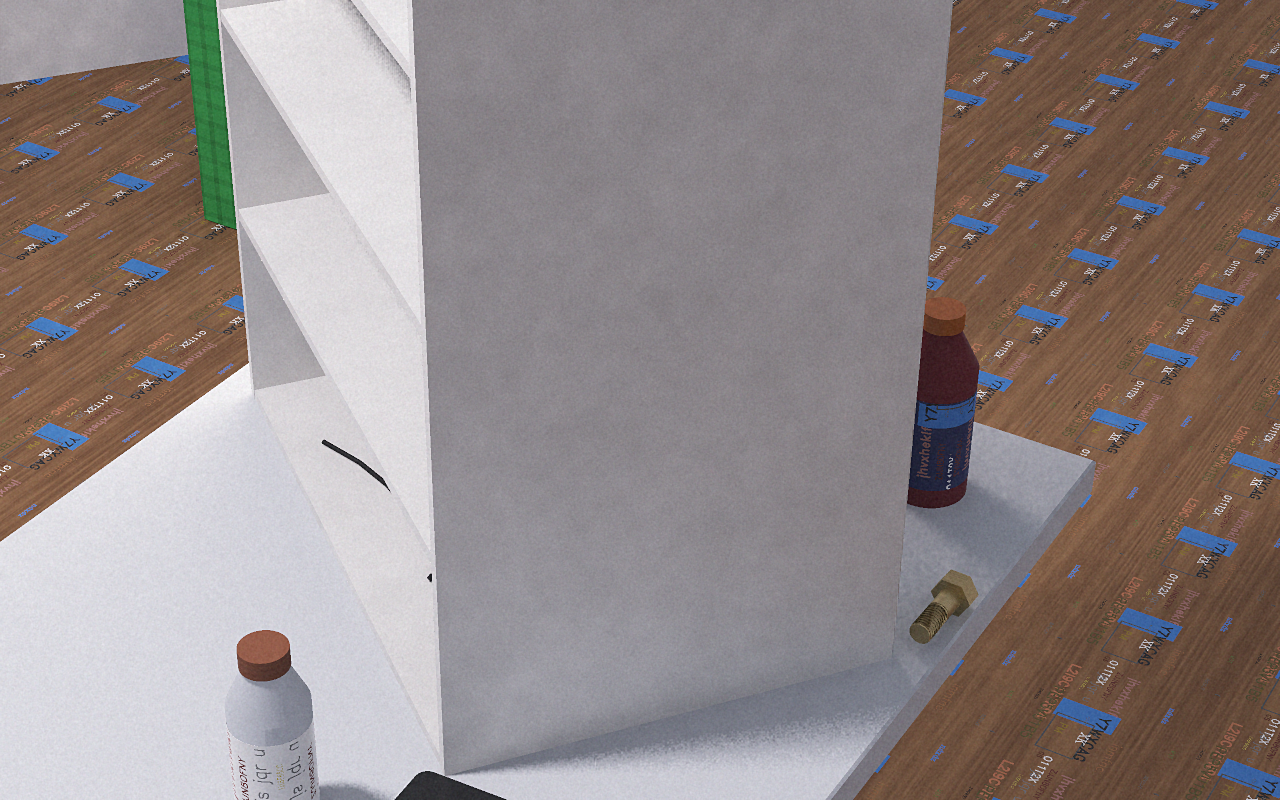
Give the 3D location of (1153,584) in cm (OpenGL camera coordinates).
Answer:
(56.3, -20.2, -264.3)

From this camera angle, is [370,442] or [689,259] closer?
[689,259]

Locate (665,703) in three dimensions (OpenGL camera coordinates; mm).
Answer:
(16, -190, -1506)

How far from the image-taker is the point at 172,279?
10.368 ft

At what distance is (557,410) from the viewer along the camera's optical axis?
1.352 meters

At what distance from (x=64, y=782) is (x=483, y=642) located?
272mm

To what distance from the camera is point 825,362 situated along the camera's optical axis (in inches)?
55.53

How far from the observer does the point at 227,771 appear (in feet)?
4.809

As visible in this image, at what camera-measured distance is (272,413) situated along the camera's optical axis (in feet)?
5.829

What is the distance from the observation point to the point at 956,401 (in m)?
1.655

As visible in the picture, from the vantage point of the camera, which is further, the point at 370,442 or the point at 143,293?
the point at 143,293

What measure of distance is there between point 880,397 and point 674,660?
209 millimetres

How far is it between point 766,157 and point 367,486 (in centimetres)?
50.3

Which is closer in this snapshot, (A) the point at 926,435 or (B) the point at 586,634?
(B) the point at 586,634

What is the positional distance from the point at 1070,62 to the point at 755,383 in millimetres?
2477

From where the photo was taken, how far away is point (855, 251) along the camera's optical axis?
1.376m

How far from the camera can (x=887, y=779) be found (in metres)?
2.376
